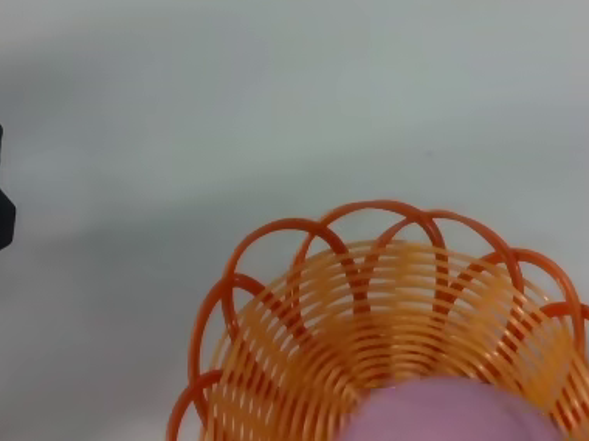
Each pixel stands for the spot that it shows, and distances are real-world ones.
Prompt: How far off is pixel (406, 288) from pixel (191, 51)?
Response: 7.6 inches

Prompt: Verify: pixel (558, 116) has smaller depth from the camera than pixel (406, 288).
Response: nope

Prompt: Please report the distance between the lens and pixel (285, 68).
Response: Approximately 16.8 inches.

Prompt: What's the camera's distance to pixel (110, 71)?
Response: The depth is 17.5 inches.

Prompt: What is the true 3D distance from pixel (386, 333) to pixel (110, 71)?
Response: The distance is about 8.3 inches.

